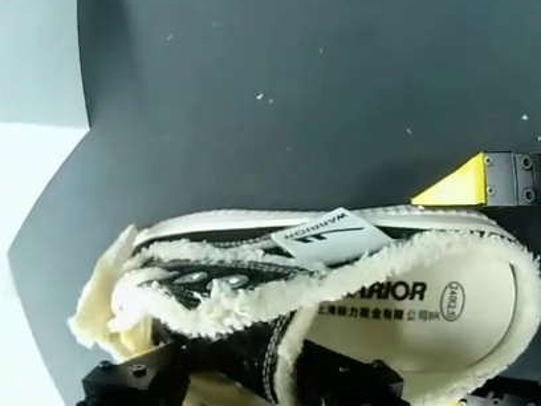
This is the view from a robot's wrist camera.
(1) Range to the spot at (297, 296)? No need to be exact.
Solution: 84 millimetres
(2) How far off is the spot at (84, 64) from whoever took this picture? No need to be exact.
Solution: 240 millimetres
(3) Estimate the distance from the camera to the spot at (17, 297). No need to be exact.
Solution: 358 millimetres
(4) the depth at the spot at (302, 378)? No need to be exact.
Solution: 79 millimetres
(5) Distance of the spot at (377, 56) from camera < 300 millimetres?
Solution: yes
